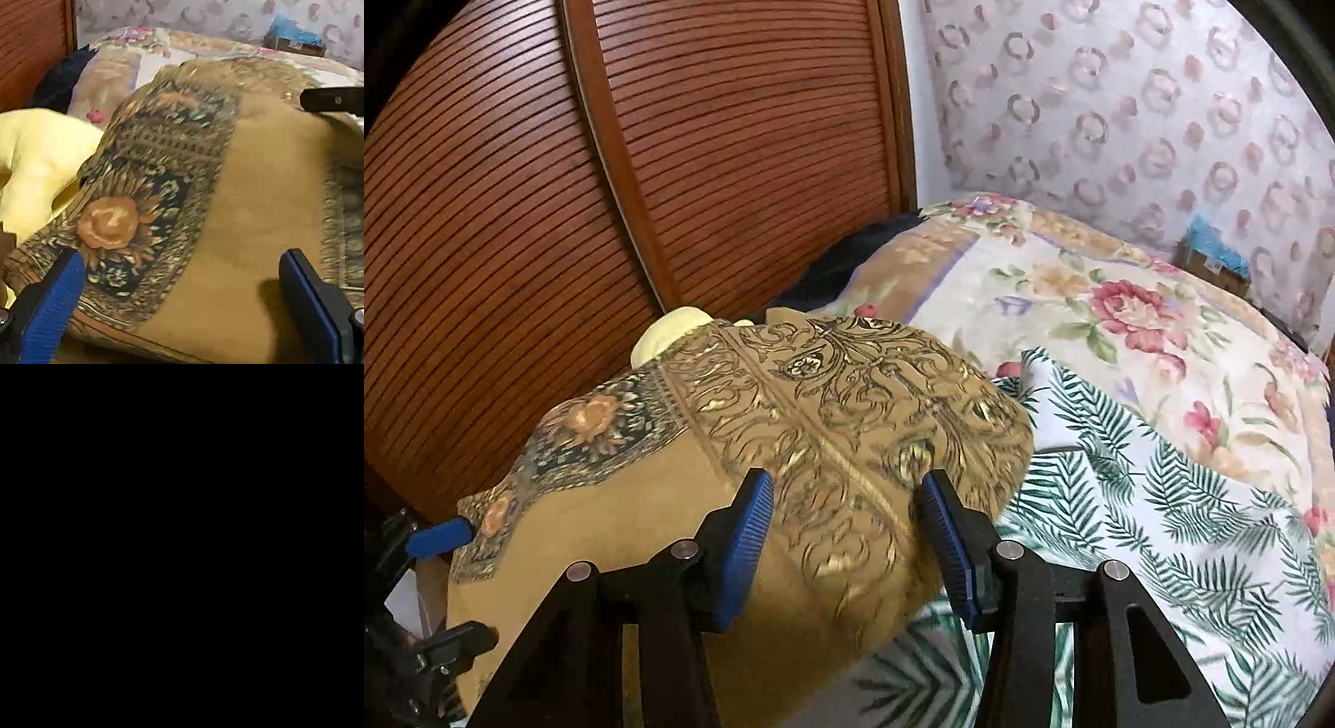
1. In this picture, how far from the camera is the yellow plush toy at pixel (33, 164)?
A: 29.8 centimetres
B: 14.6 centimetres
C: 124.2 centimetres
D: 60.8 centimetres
A
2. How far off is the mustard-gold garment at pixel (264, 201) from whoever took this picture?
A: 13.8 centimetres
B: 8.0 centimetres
A
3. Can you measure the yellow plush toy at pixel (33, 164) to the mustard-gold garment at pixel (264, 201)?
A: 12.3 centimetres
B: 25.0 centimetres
B
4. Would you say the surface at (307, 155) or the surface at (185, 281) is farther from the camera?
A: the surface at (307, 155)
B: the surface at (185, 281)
A
